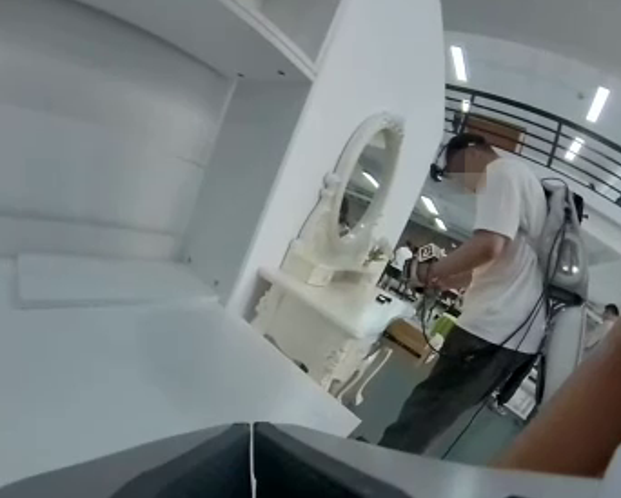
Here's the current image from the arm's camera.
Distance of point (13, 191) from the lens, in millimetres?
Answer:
334 millimetres
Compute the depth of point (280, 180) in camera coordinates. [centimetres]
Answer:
55.5 centimetres
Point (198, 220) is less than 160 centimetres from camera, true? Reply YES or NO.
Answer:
YES
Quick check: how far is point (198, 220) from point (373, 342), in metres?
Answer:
0.760 metres
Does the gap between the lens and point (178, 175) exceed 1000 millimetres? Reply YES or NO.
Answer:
NO
